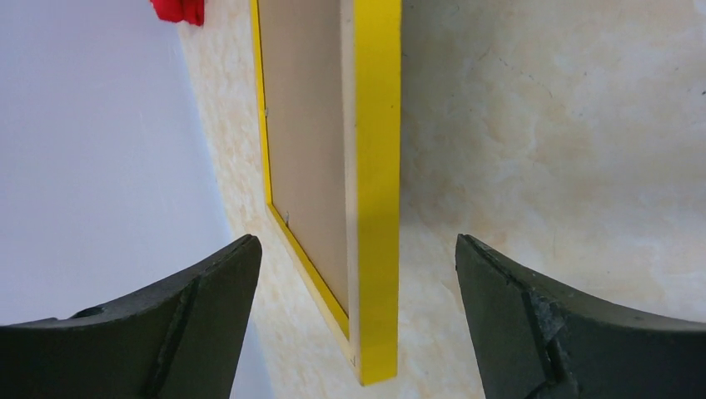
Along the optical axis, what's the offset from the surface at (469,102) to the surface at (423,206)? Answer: The depth of the surface at (423,206) exceeds that of the surface at (469,102) by 1.9 inches.
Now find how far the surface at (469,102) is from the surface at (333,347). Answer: Taking depth into account, the surface at (333,347) and the surface at (469,102) are 13.1 inches apart.
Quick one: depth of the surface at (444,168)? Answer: As far as I can tell, the surface at (444,168) is 10.7 inches from the camera.
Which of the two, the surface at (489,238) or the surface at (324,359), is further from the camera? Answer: Of the surface at (489,238) and the surface at (324,359), the one sitting further away is the surface at (324,359).
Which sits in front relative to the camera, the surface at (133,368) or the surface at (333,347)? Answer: Of the two, the surface at (133,368) and the surface at (333,347), the one nearest the camera is the surface at (133,368).
